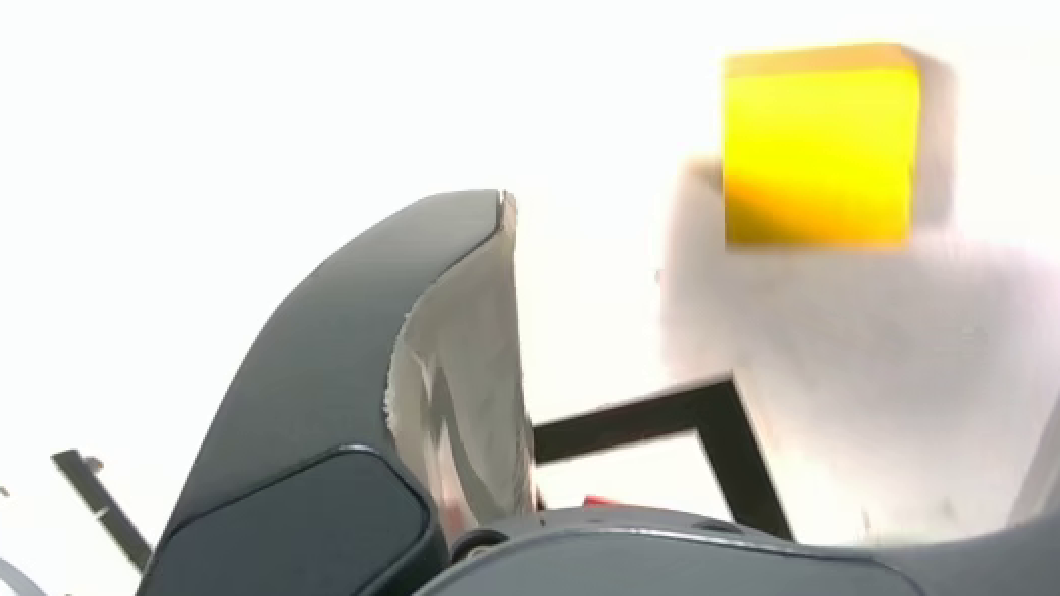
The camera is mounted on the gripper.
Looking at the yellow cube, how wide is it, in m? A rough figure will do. 0.04
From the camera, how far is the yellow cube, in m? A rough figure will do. 0.18
